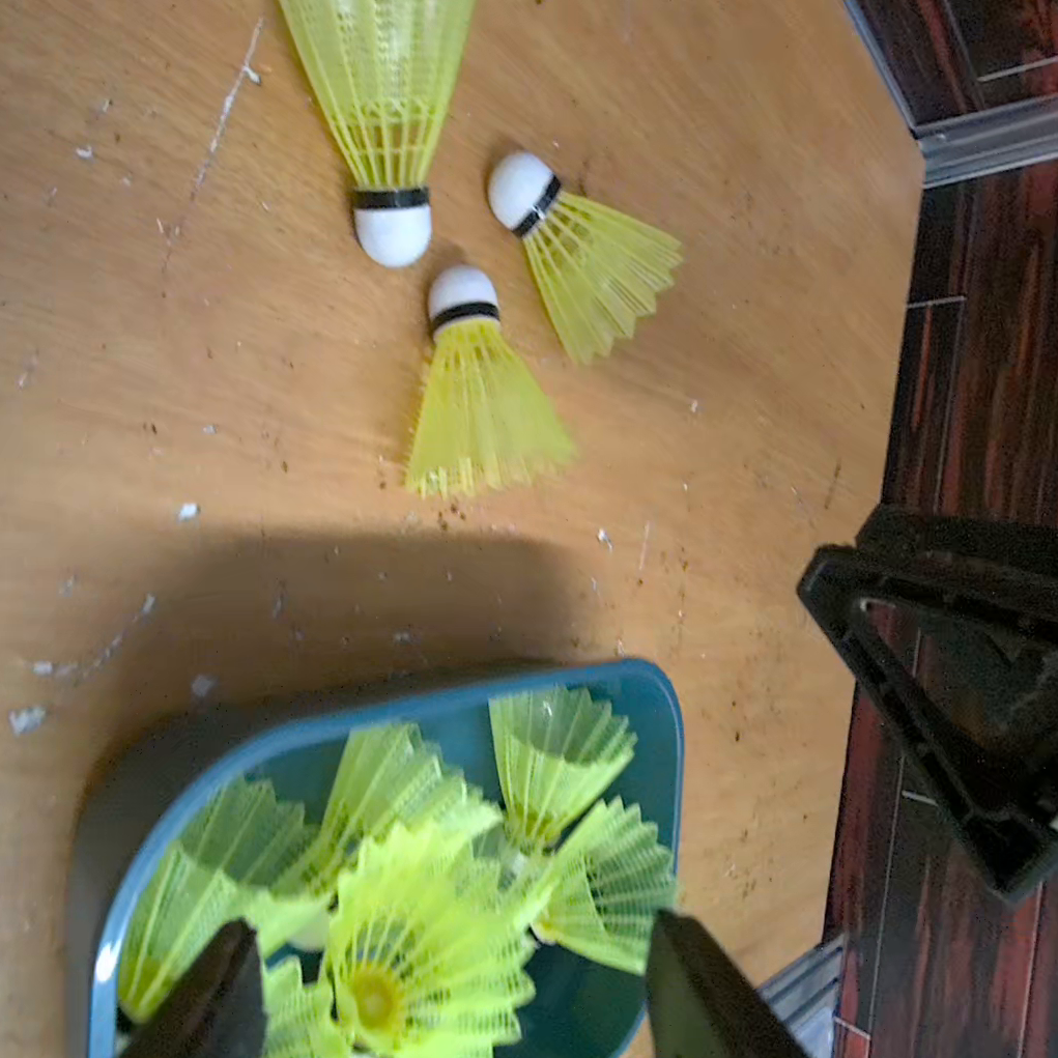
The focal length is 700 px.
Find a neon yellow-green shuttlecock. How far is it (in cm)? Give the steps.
Location: (562, 741)
Opposite edges: (500, 778), (631, 758)
Size in the image = √((631 − 500)² + (778 − 758)²) = 133 px
Physical size ≈ 5.6 cm
Depth = focal length × physical size / size in the image = 700 × 5.6 / 133 = 29.5 cm
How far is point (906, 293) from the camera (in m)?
0.655
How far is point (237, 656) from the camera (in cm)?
23.9
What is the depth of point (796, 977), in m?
0.612
